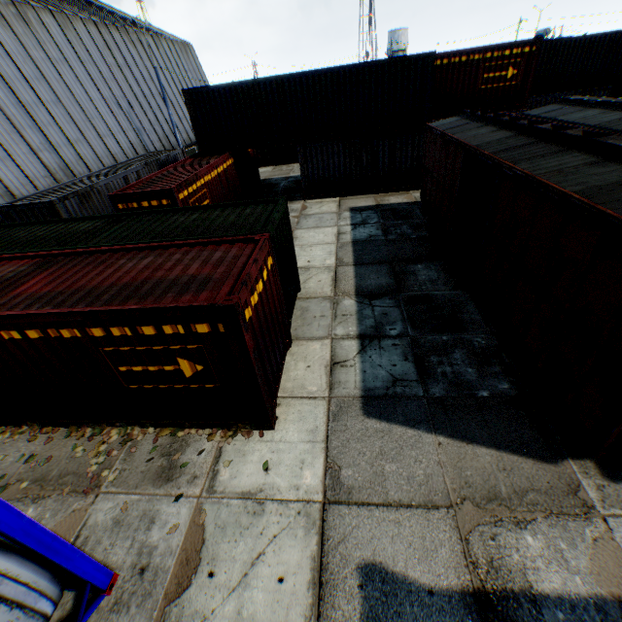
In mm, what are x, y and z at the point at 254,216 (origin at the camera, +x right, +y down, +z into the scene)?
(-1433, -2389, 7840)

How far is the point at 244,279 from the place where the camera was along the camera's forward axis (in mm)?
4953

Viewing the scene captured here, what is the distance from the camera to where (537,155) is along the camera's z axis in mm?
6668

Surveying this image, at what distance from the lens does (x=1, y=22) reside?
17094 millimetres

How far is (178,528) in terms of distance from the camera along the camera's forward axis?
490cm

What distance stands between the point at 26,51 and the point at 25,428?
2330 centimetres

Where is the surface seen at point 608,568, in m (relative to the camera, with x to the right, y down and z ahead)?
(3.78, 3.26, 3.94)

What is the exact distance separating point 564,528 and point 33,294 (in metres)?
9.32

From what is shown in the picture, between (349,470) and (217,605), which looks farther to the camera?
(349,470)

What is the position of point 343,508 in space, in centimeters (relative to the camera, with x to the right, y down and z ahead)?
(51, 308, 485)

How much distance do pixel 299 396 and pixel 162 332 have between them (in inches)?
124

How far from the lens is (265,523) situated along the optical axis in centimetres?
481

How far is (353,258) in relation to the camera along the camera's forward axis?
38.3 feet

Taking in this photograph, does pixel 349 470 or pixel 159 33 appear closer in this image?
pixel 349 470

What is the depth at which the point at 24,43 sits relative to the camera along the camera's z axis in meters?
18.1

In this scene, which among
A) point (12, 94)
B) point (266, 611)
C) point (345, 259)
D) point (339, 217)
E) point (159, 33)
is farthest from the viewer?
point (159, 33)

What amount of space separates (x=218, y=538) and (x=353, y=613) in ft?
6.99

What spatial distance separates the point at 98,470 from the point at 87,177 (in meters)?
16.5

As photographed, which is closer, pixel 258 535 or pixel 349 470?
pixel 258 535

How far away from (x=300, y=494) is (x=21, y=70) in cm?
2613

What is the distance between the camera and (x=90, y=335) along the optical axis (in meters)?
5.10

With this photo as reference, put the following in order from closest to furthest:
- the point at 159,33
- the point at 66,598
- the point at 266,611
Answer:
the point at 266,611
the point at 66,598
the point at 159,33

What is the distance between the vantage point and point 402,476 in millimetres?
5129
